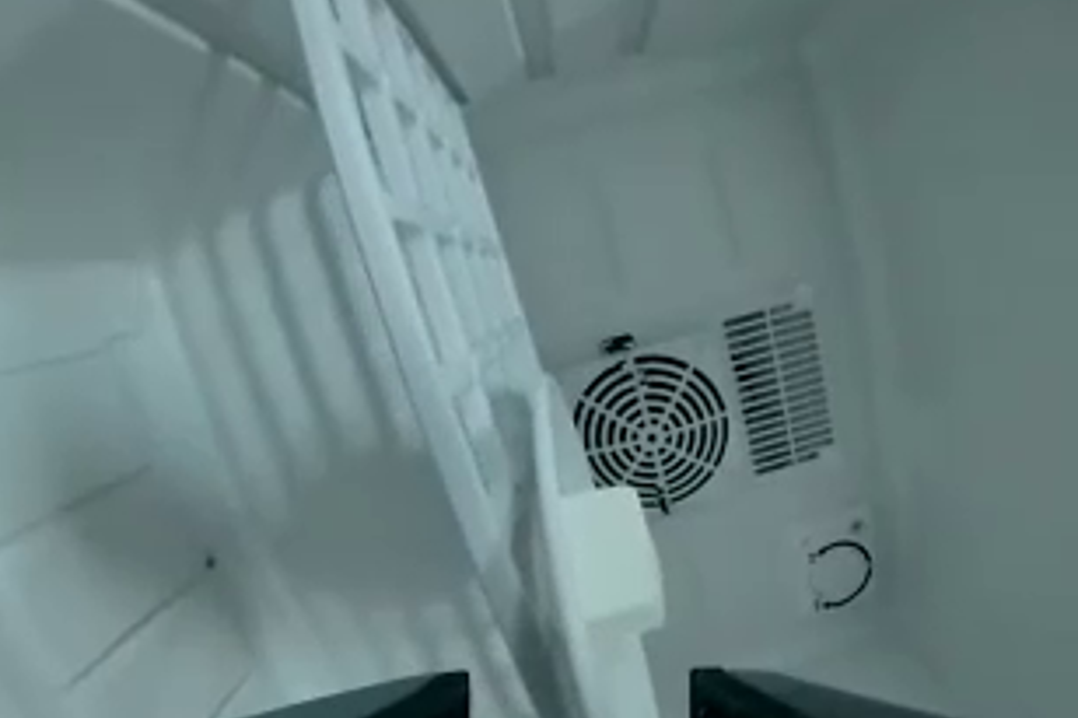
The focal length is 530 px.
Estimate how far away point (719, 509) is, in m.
0.299
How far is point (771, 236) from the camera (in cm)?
26.3
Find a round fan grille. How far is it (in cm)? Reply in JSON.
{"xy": [649, 418], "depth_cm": 29.0}
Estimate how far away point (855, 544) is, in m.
0.302
